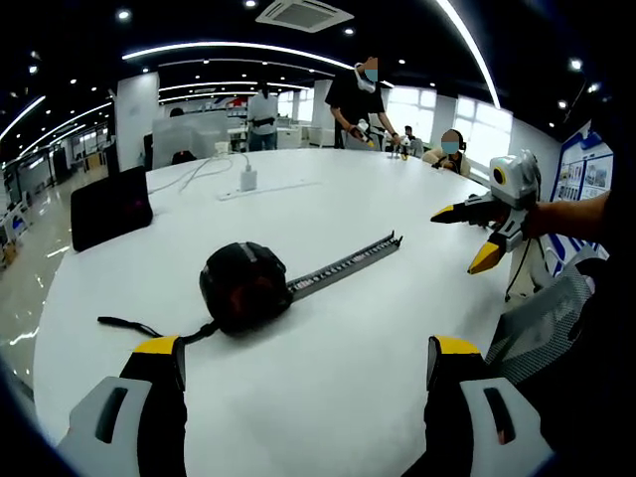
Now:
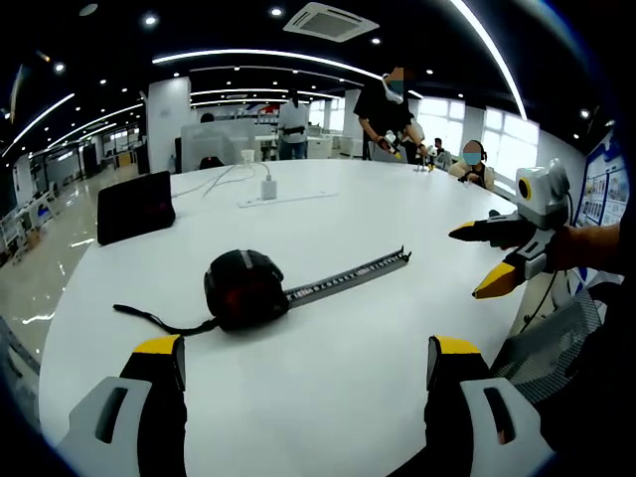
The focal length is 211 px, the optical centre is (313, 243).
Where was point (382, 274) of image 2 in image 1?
[376, 260]
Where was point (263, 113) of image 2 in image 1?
[231, 106]
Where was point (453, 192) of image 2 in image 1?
[429, 178]
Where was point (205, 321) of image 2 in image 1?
[203, 325]
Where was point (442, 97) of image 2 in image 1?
[413, 86]
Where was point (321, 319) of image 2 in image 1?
[325, 309]
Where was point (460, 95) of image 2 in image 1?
[432, 84]
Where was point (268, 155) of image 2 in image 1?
[238, 148]
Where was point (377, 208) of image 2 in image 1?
[358, 195]
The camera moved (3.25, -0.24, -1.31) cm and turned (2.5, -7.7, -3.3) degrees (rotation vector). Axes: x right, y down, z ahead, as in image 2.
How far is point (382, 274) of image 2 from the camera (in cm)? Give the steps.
Match in image 1: (376, 260)
Lens distortion: small
Corrected for the turn = (376, 260) rotated by (-2.5, 7.7, 3.3) degrees = (407, 275)
Parallax in x = 407 - 382 = 25 px
Pixels from centre = 407 - 313 = 94 px
Depth = (focal length * move right - pixels from centre * move ahead) / parallax = (211 * 3.25 - 94 * (-1.31)) / 25 = (685.75 - (-123.14)) / 25 = 808.89 / 25 = 32.4 cm
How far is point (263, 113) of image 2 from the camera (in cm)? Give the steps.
Match in image 1: (231, 106)
Lens distortion: too large to triangulate
Depth ~ 525.5 cm
